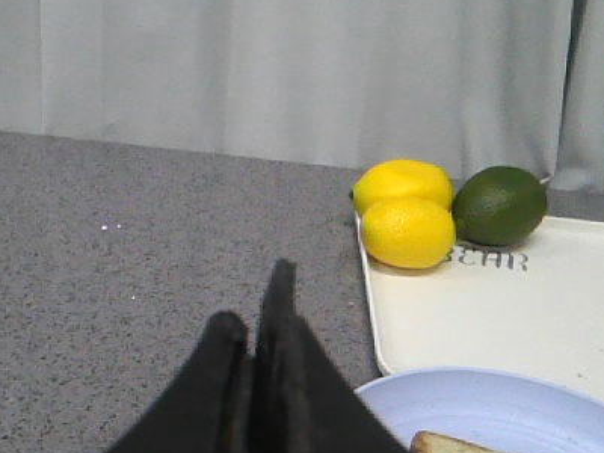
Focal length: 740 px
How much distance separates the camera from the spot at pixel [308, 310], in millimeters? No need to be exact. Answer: 524
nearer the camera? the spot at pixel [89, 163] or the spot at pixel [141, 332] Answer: spot at pixel [141, 332]
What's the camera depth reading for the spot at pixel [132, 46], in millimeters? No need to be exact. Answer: 700
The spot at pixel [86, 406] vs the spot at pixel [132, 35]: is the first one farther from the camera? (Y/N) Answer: N
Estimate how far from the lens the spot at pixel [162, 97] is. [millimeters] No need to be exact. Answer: 728
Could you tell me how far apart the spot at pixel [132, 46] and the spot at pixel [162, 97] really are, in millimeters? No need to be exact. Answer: 58
